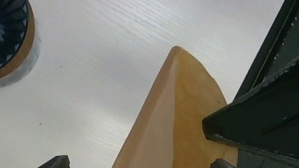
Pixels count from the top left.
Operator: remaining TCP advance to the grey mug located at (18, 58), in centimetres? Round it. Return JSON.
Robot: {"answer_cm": 13}
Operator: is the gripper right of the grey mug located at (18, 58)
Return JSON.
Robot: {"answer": true}
